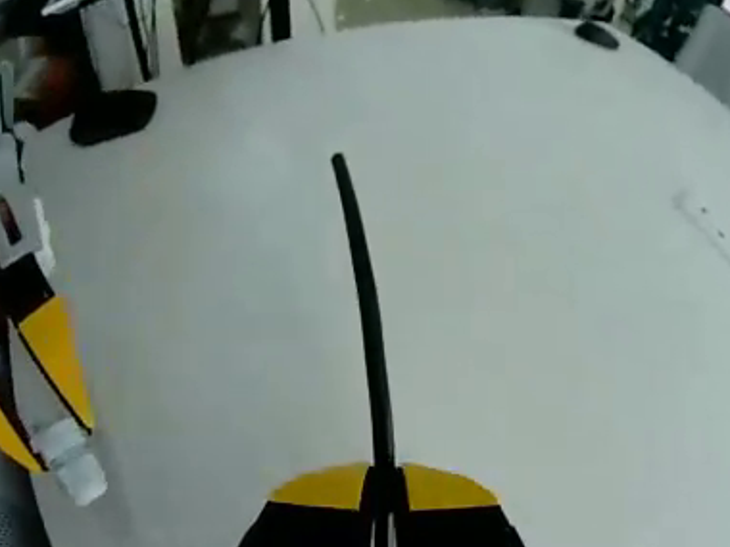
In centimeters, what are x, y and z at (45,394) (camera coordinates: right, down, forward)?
(-19.5, 7.4, 18.3)

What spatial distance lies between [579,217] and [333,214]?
19.7 cm

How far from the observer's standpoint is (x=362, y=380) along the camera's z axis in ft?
0.69

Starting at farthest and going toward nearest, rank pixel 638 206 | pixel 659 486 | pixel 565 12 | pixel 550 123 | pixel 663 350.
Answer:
pixel 565 12 → pixel 550 123 → pixel 638 206 → pixel 663 350 → pixel 659 486

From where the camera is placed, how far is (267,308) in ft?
0.76

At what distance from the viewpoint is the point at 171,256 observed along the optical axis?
250 mm

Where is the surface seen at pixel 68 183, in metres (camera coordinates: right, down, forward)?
(-0.267, -0.080, 0.288)

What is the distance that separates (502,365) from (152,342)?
0.665 ft

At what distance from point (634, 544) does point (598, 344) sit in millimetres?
132

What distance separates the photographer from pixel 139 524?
151mm

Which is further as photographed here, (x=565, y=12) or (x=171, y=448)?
(x=565, y=12)

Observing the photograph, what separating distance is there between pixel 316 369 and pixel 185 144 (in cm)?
23.6

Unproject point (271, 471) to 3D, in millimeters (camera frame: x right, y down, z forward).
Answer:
(-45, 96, 178)

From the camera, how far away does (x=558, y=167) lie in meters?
0.33

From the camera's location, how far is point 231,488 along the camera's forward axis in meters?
0.17

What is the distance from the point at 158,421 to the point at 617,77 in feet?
2.40

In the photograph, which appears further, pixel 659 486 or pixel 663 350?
pixel 663 350

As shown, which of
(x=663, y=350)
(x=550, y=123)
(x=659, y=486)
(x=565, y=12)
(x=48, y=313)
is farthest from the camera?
(x=565, y=12)

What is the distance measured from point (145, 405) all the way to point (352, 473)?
0.15 metres

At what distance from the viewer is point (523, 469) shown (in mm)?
183

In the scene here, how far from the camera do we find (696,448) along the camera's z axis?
7.22 inches

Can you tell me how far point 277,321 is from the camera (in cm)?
22.8

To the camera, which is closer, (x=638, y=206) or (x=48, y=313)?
(x=48, y=313)
